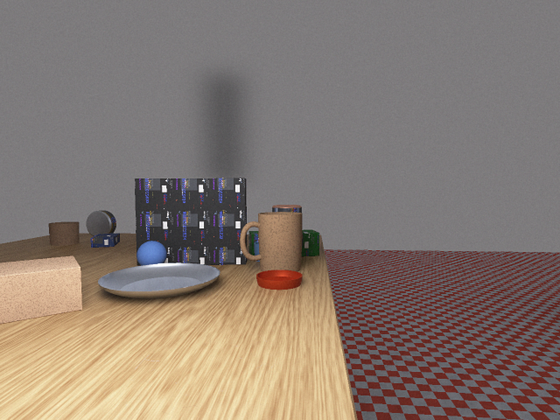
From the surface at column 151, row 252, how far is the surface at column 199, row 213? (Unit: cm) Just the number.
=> 12
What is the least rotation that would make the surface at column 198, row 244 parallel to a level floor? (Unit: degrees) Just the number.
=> 90
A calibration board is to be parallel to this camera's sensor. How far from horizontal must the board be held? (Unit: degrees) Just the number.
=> 87
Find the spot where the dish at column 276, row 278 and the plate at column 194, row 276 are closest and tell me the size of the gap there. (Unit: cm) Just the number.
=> 6
